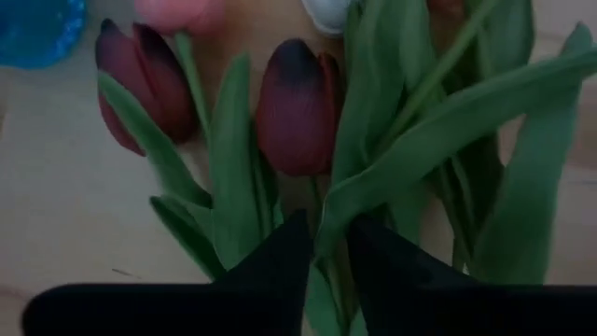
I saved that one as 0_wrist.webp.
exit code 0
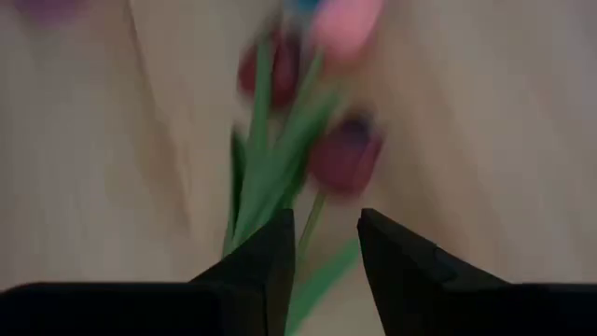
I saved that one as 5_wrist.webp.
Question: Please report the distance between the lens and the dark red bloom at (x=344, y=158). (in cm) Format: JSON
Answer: {"estimate_cm": 14.7}

